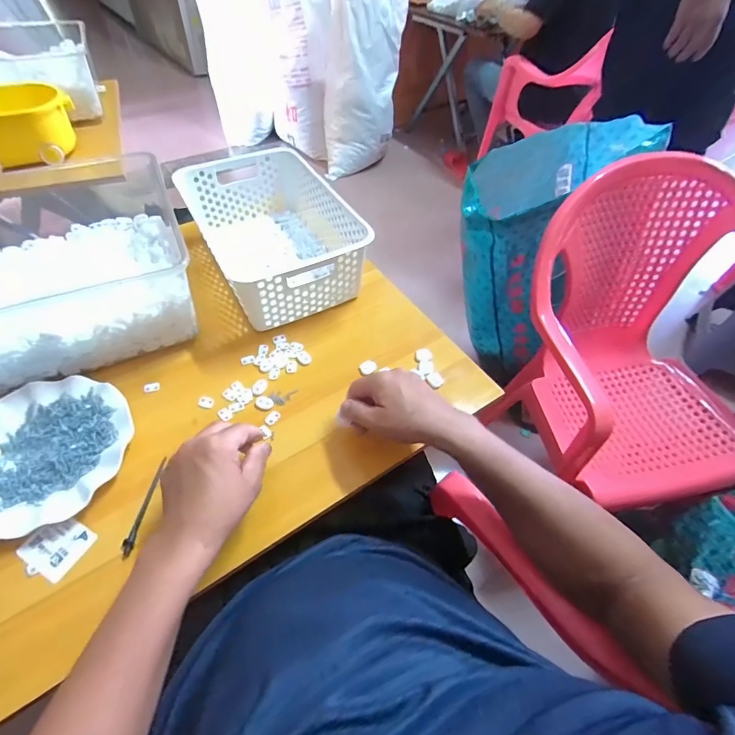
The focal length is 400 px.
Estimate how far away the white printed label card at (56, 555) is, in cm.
39.8
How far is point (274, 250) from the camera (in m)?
0.580
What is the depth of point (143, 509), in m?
0.416
